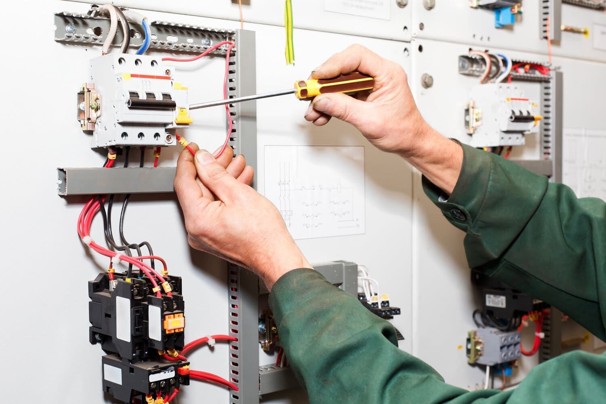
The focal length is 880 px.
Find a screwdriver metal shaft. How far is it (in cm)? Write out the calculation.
Location: (242, 99)
Opposite edges: (190, 106), (295, 91)
Span in the image = sqrt((295 - 190)^2 + (106 - 91)^2) = 106 px
Physical span ≈ 9.9 cm
Distance = focal length * physical span / span in the image = 880 * 9.9 / 106 = 82.2 cm
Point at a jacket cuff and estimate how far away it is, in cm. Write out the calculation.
Location: (489, 203)
Opposite edges: (468, 263), (505, 159)
Span in the image = sqrt((505 - 468)^2 + (263 - 159)^2) = 110 px
Physical span ≈ 11.2 cm
Distance = focal length * physical span / span in the image = 880 * 11.2 / 110 = 89.6 cm
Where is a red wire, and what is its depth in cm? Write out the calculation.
Location: (200, 54)
Opposite edges: (162, 60), (232, 42)
Span in the image = sqrt((232 - 162)^2 + (60 - 42)^2) = 72 px
Physical span ≈ 6.9 cm
Distance = focal length * physical span / span in the image = 880 * 6.9 / 72 = 84.3 cm
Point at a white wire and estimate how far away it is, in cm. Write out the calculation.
Location: (111, 27)
Opposite edges: (106, 54), (111, 5)
Span in the image = sqrt((111 - 106)^2 + (54 - 5)^2) = 49 px
Physical span ≈ 4.3 cm
Distance = focal length * physical span / span in the image = 880 * 4.3 / 49 = 77.2 cm
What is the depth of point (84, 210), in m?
0.801
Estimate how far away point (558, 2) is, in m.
1.170
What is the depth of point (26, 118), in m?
0.777
